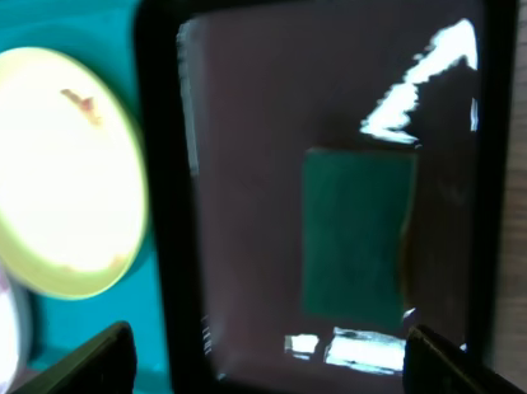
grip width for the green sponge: 50 mm
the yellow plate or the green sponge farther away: The yellow plate
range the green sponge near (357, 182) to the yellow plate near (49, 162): 243 mm
